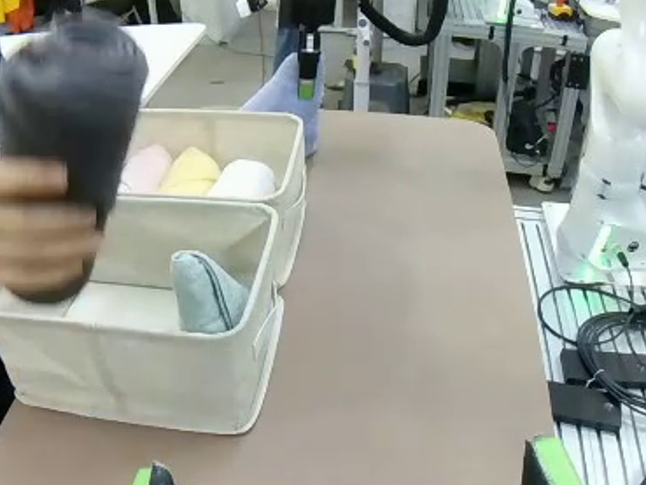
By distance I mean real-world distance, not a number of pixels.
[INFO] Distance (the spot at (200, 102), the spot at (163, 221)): 297.5 cm
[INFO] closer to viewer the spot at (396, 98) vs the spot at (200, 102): The spot at (396, 98)
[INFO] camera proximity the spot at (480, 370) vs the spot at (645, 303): The spot at (480, 370)
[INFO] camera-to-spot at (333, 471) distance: 59.1 cm
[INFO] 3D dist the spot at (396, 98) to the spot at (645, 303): 200.1 cm
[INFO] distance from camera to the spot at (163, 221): 73.3 cm
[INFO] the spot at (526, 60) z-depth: 290.9 cm
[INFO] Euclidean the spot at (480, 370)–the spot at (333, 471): 21.5 cm
